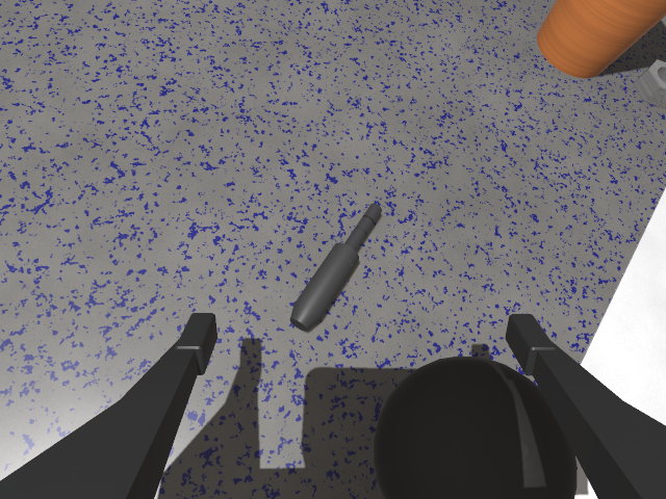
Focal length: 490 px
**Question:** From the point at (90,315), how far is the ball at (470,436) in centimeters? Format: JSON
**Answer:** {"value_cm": 15.0}

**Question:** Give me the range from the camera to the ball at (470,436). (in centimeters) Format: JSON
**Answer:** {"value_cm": 14.1}

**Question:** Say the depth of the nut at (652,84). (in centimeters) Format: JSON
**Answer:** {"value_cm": 31.2}

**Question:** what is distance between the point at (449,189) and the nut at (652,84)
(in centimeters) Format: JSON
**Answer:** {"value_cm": 17.2}

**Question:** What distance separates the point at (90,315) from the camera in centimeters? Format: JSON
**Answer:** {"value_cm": 19.4}

